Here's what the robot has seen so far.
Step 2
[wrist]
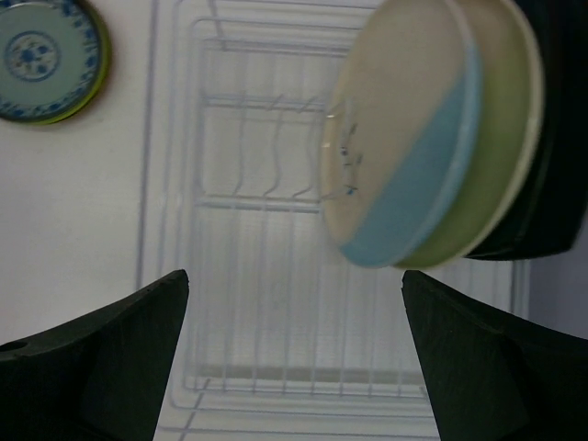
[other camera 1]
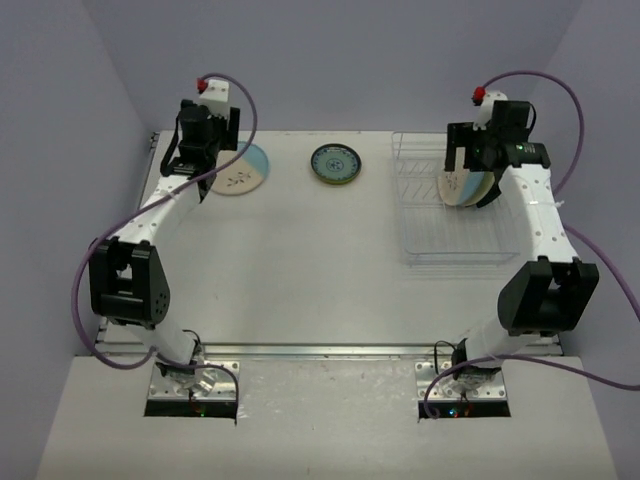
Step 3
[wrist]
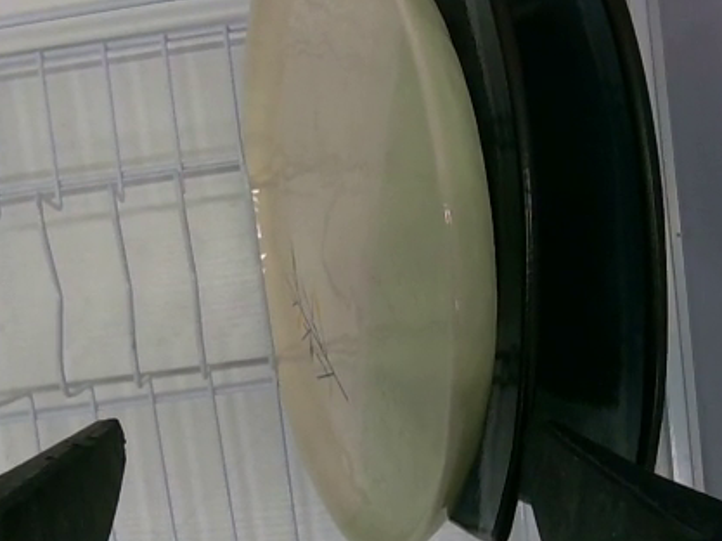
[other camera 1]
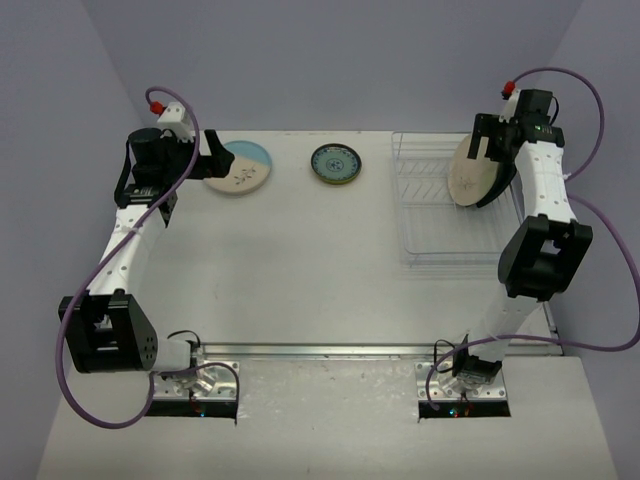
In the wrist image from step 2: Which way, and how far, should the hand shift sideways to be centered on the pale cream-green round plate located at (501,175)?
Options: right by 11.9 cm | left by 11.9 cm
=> right by 11.9 cm
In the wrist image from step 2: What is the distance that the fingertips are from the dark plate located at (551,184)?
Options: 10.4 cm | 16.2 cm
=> 16.2 cm
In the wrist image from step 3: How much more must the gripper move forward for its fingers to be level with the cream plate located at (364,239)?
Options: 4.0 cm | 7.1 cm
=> 7.1 cm
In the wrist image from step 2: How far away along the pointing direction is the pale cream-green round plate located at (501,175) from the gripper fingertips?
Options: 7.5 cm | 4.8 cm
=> 7.5 cm
